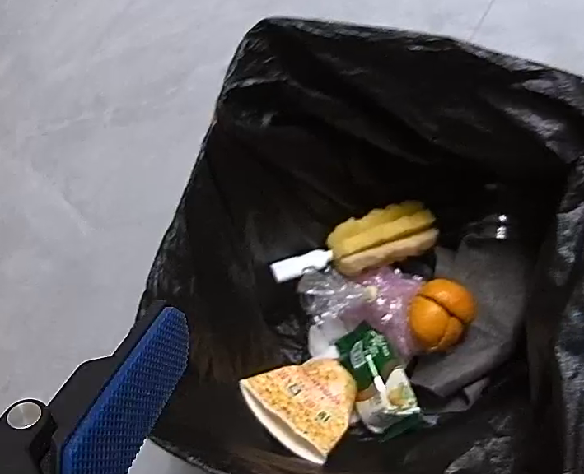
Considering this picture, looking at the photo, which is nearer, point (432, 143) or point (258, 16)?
point (432, 143)

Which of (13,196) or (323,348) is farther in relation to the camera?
(13,196)

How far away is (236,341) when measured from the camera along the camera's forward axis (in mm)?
431

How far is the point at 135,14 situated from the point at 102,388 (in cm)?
77.7

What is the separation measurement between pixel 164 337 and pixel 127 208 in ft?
1.812

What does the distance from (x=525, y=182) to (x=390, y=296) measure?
0.163 meters

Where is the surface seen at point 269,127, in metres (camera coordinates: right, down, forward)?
(-0.020, -0.092, 0.425)

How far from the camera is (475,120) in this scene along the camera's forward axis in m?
0.390

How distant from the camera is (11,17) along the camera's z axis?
79.8 cm

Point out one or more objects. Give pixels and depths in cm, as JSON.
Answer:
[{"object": "yellow paper cup", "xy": [304, 406], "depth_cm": 43.4}, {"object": "green carton", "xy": [374, 361], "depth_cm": 45.8}, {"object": "black bag", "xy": [419, 48], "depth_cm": 37.2}]

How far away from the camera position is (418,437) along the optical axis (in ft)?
1.419

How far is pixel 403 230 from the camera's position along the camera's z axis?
48.6cm

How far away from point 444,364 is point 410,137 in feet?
0.694

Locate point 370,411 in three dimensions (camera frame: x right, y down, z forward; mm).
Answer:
(67, 164, 451)

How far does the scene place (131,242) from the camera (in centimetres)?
60.9

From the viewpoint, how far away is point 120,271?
600 mm

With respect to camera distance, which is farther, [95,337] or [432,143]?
[95,337]

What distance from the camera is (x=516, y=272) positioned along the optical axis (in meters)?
0.449
